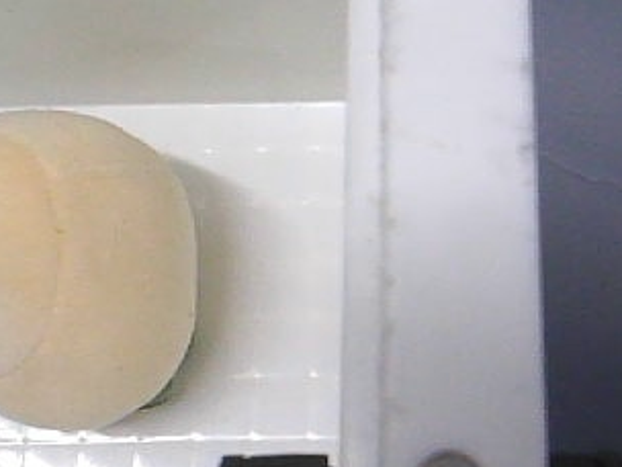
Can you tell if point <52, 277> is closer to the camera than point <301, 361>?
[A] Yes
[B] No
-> A
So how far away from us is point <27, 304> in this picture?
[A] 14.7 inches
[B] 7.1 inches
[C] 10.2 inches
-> C
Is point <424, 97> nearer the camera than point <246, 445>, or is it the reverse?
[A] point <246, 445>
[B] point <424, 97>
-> B
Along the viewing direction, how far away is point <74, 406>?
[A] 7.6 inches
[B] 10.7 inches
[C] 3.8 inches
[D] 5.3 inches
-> B
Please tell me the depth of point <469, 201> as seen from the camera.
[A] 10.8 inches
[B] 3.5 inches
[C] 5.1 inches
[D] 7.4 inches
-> B
